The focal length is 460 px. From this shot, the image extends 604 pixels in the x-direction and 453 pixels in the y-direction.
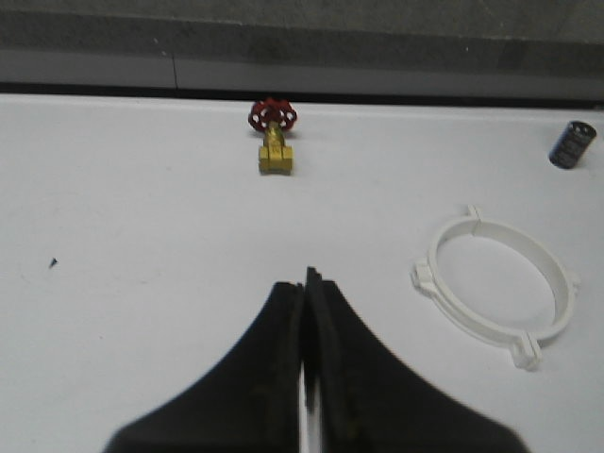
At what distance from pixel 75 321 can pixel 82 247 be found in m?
0.069

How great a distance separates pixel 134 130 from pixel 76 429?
0.992 ft

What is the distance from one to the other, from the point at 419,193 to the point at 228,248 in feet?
0.665

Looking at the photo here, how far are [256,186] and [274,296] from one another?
0.355 m

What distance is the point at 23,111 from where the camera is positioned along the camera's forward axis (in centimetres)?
50.1

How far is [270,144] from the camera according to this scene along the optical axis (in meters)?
0.469

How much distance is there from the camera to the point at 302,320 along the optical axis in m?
0.109

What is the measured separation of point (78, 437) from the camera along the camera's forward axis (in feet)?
0.976

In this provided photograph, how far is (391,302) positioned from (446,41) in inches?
11.69

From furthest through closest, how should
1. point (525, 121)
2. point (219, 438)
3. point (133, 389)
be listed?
point (525, 121) → point (133, 389) → point (219, 438)

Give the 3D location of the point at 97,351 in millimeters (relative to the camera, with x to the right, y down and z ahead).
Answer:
(-147, 105, 335)

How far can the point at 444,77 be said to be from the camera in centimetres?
55.3

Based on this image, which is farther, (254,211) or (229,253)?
(254,211)

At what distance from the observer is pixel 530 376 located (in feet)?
1.157

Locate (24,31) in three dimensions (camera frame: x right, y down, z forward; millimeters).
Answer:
(-280, -175, 468)

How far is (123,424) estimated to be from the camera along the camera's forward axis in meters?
0.304

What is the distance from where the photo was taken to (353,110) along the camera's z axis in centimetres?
55.9

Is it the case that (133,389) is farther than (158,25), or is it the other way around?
(158,25)

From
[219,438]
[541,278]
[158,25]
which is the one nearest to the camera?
[219,438]

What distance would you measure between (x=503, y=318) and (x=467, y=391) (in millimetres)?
77

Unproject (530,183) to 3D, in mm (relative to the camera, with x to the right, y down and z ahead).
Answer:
(244, -24, 499)

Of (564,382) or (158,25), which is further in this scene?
(158,25)

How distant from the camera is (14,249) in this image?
0.386 m
